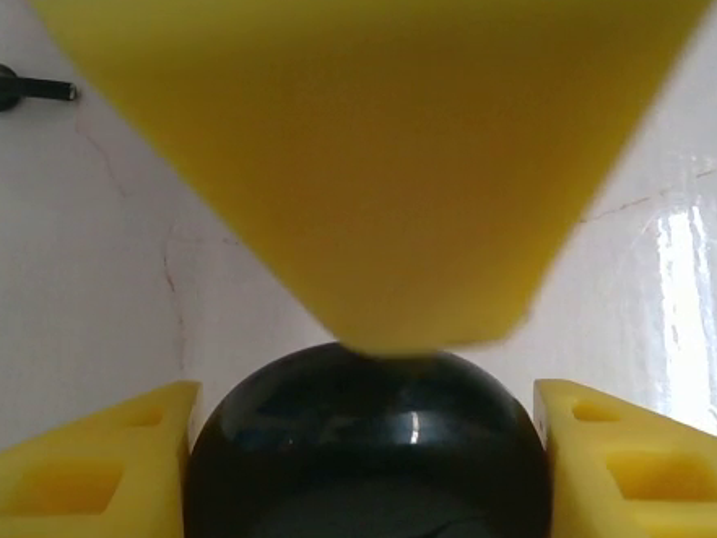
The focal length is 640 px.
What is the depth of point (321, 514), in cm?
7.2
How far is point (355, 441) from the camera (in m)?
0.072
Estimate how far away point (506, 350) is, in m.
0.167
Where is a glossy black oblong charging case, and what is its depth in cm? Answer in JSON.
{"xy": [343, 460], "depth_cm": 7.1}
